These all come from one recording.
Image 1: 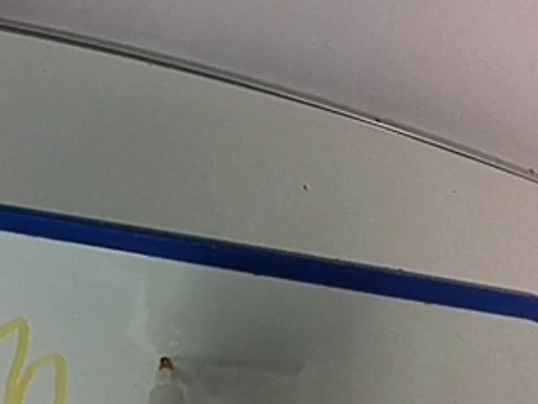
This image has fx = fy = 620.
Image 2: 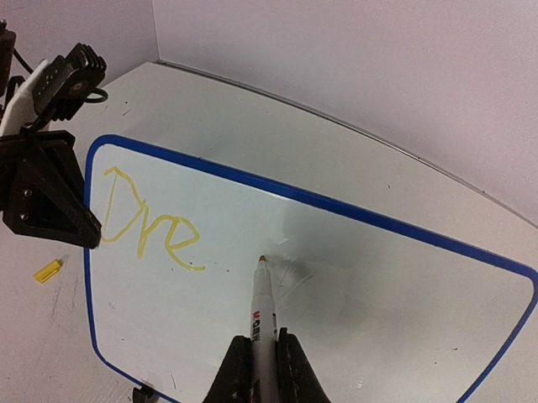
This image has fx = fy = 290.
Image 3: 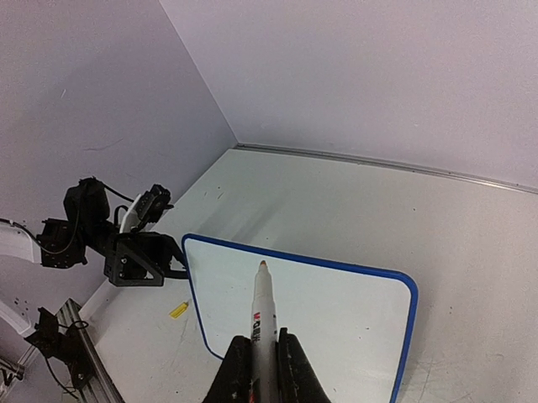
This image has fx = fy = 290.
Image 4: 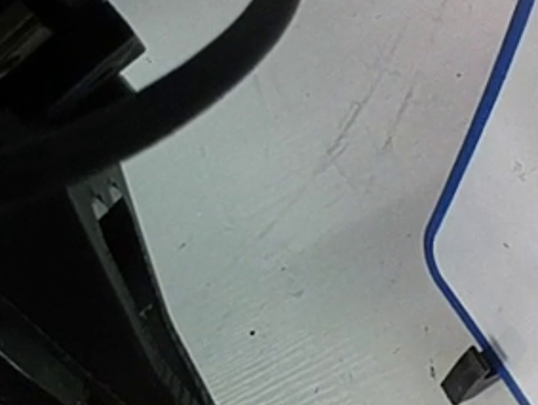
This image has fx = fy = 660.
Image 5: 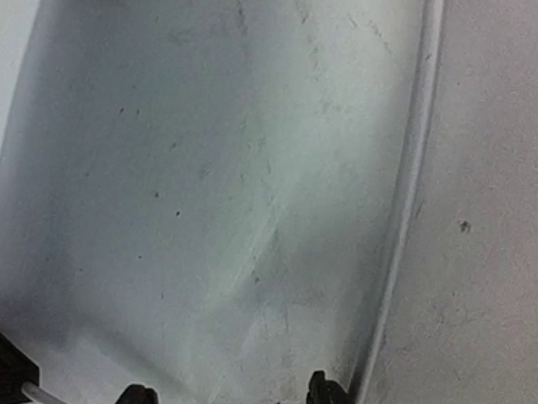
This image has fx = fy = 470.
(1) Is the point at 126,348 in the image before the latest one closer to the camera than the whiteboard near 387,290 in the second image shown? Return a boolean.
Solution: true
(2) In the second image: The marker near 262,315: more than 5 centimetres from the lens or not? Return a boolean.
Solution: true
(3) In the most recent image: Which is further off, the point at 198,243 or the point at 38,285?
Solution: point at 38,285
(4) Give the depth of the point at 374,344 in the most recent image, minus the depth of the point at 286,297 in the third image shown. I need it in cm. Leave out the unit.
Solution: -19.3
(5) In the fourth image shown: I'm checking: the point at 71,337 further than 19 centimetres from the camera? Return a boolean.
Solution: false
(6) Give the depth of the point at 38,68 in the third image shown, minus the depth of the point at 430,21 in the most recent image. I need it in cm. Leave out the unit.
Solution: 40.5
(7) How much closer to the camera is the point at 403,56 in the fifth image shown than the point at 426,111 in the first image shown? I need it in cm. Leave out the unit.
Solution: 44.5
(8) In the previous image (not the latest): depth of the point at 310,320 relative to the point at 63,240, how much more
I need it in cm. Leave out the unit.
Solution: 24.0
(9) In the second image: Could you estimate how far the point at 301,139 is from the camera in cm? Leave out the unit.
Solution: 47.6
